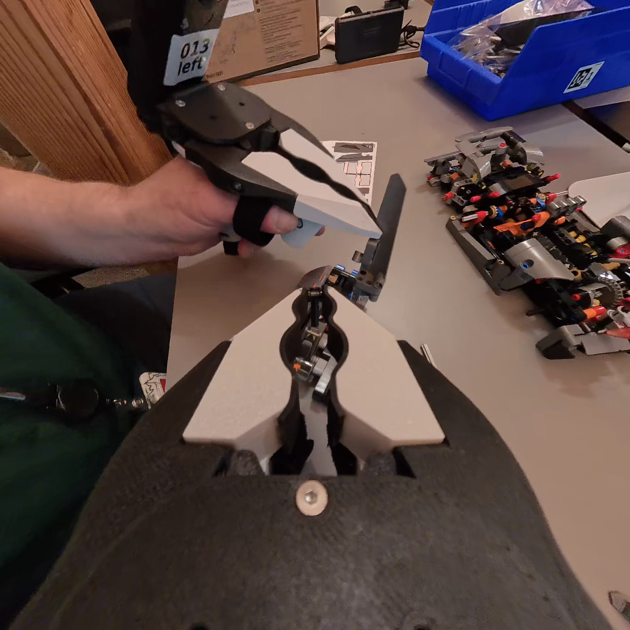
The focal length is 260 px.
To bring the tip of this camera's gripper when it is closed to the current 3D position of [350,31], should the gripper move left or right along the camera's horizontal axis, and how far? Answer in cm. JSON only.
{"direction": "right", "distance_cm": 6.4}

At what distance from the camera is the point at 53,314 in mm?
233

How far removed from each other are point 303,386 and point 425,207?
10.09 inches

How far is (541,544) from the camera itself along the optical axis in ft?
0.155

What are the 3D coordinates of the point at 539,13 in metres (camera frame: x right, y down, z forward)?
(0.348, -0.467, 0.409)

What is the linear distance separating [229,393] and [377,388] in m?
0.042

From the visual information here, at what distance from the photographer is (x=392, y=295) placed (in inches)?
10.31

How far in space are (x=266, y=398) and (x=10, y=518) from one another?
0.655 feet

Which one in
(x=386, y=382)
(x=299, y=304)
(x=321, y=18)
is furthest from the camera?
(x=321, y=18)

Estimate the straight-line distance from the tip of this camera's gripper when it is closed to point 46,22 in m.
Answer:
0.560

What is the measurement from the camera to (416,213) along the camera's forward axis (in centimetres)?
31.5

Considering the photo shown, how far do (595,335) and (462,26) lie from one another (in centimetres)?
56.1

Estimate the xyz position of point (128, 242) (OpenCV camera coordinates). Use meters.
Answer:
(-0.167, -0.065, 0.237)

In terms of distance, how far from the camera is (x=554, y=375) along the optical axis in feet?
0.700

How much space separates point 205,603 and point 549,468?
0.239 metres

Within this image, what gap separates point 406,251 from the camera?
288 millimetres

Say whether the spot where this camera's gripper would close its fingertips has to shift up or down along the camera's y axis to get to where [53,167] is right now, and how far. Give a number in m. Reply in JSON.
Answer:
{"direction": "up", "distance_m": 0.262}

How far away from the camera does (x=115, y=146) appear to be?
1.591ft

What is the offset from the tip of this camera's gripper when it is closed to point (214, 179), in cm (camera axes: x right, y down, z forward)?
(-6.4, -7.0, 1.3)

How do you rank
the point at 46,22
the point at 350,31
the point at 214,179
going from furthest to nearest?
the point at 350,31
the point at 46,22
the point at 214,179

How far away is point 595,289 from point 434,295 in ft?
0.408

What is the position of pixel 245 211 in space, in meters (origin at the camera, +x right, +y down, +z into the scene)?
(-0.048, -0.072, 0.184)

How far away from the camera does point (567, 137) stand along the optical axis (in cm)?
36.5

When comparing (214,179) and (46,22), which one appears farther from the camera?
(46,22)

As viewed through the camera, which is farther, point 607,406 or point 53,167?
point 53,167

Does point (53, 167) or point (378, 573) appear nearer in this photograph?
point (378, 573)

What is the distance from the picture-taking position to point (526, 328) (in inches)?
9.24
